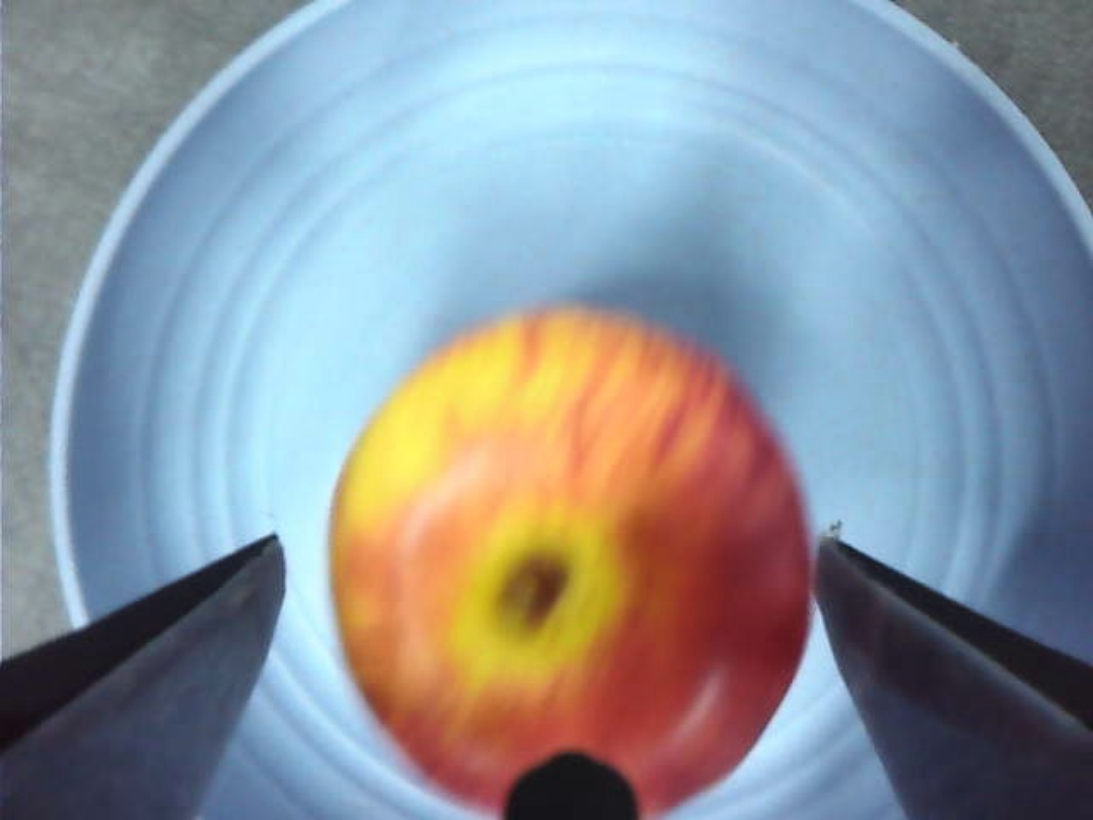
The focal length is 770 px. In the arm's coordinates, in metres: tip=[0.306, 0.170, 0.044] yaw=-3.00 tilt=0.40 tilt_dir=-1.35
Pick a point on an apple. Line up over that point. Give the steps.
Apple: at (571, 550)
Going straight down, the gripper lands at: (559, 556)
Offset right in the picture ~ 0.003 m
Offset up in the picture ~ 0.006 m
Picture right, in the arm's axes = (cos(yaw), sin(yaw)) = (cos(-3.00), sin(-3.00)) = (-0.990, -0.141)
Picture up, in the arm's axes = (-sin(yaw), cos(yaw)) = (0.141, -0.990)
Move = offset right * picture right + offset up * picture up = 0.003 * (-0.990, -0.141) + 0.006 * (0.141, -0.990) = (-0.002, -0.006) m
Target = tip + move = (0.306, 0.170) + (-0.002, -0.006) = (0.304, 0.164) m
Length of the move = sqrt((-0.002)**2 + (-0.006)**2) = 0.006 m
Lined up before the move (within 0.02 m)? 0.006 < 0.02, so yes
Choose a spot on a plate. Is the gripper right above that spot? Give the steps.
Plate: at (564, 154)
Going straight down, the gripper lands at: (559, 556)
Offset right in the picture ~ -0.001 m
Offset up in the picture ~ 0.080 m
Picture right, in the arm's axes = (cos(yaw), sin(yaw)) = (cos(-3.00), sin(-3.00)) = (-0.990, -0.141)
Picture up, in the arm's axes = (-sin(yaw), cos(yaw)) = (0.141, -0.990)
Move = offset right * picture right + offset up * picture up = -0.001 * (-0.990, -0.141) + 0.080 * (0.141, -0.990) = (0.012, -0.079) m
Target = tip + move = (0.306, 0.170) + (0.012, -0.079) = (0.318, 0.091) m
Length of the move = sqrt(0.012**2 + (-0.079)**2) = 0.080 m
Lined up (within 0.02 m)? 0.080 >= 0.02, so no
